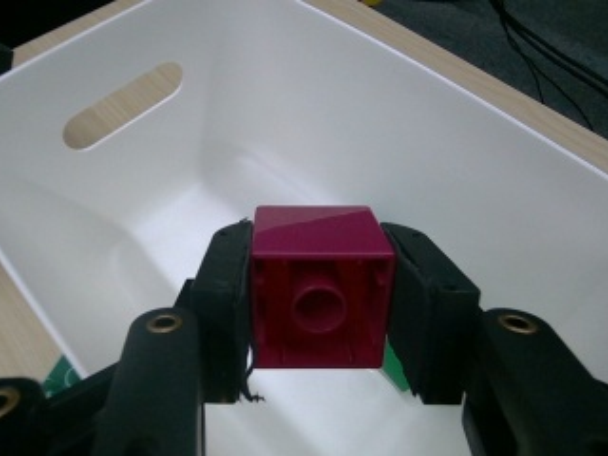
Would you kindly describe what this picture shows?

A black two-fingered gripper holds a dark pink, hollow plastic block over a white bin with an oval handle hole, which sits on a light wood surface.

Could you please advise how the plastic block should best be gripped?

Hold it firmly by opposite sides

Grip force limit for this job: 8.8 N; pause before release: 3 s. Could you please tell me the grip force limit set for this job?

8.8 N

In this photo, does the white bin at [470, 160] lie less than 370 millimeters from the point the shot was taken from? Write 1 for yes and 0 for no.

1

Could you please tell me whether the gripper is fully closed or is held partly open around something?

Partly open, around a block

Is the spot at [515, 135] set back farther from the camera than the spot at [67, 162]? Write 1 for yes and 0 for no.

0

